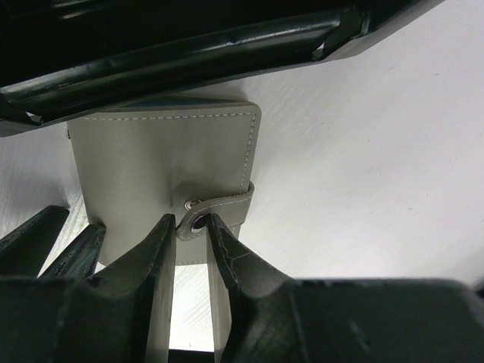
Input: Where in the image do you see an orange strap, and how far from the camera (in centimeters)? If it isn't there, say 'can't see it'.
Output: can't see it
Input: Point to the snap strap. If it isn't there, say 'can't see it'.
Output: (218, 203)
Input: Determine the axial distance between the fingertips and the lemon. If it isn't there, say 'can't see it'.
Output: can't see it
